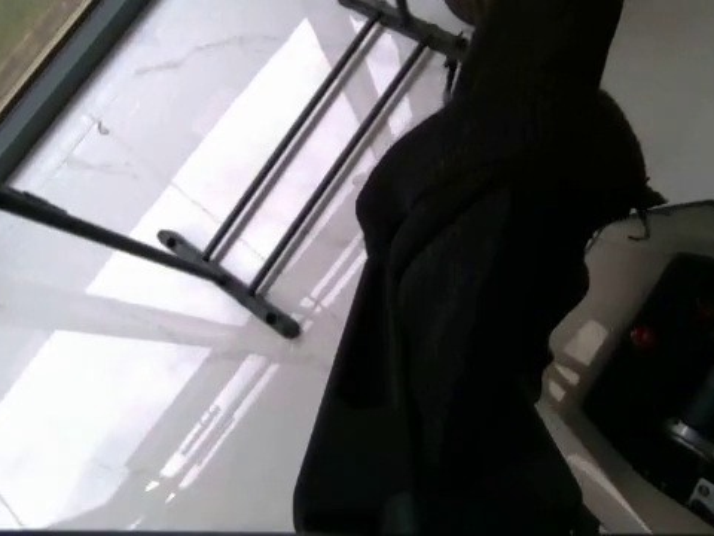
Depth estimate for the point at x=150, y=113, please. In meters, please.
1.161m.
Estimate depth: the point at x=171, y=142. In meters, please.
1.132m.
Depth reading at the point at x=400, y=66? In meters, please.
1.058m.
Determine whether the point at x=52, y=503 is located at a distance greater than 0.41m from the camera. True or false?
True.
